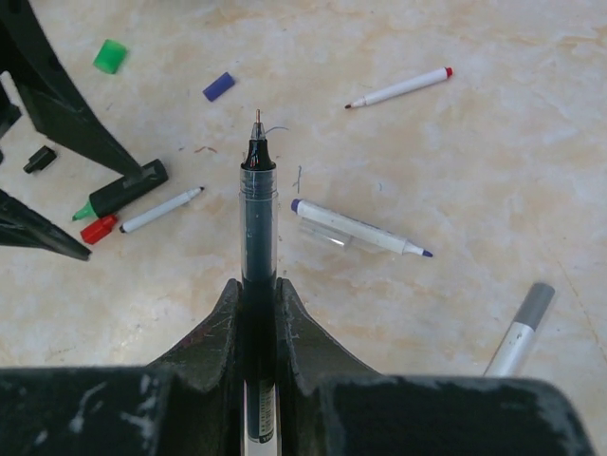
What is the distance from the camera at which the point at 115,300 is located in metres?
0.345

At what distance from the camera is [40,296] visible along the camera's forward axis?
0.362 metres

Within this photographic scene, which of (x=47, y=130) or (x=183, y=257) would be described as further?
(x=183, y=257)

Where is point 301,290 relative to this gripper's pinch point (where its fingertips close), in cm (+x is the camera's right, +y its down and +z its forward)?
(1.2, 2.6, 16.8)

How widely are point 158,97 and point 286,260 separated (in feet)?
0.721

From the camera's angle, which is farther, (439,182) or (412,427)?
(439,182)

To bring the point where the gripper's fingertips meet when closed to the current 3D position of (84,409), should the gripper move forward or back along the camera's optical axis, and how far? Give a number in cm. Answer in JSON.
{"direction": "back", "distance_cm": 11.7}

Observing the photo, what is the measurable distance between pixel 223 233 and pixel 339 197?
10.1 cm

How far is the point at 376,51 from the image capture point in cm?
36.6

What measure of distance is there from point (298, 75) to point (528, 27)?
7.54 inches

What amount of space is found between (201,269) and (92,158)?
0.125 m

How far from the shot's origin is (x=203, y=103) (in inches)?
15.30

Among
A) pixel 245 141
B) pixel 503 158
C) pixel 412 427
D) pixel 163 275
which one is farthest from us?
pixel 245 141

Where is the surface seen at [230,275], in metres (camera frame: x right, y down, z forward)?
(-0.059, 0.039, 0.331)

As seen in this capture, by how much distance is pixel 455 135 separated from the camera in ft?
1.076

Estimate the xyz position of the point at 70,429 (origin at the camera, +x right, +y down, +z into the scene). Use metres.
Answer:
(-0.018, 0.016, 0.030)

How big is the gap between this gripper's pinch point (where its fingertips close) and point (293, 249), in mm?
179

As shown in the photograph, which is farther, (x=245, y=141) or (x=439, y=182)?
(x=245, y=141)

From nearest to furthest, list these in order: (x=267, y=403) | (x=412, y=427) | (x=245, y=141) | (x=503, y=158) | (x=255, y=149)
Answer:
(x=412, y=427) < (x=255, y=149) < (x=267, y=403) < (x=503, y=158) < (x=245, y=141)

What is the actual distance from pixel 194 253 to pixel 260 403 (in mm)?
236

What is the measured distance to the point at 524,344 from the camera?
26.7 centimetres

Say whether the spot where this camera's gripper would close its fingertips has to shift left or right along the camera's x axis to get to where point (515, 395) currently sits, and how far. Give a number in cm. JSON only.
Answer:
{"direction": "right", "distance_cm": 3.2}

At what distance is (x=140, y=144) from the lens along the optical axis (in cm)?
39.0

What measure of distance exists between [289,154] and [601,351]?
25.8 cm

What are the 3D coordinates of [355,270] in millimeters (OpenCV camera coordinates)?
(38, 32, 312)

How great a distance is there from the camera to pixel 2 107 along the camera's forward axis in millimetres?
240

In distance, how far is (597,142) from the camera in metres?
0.305
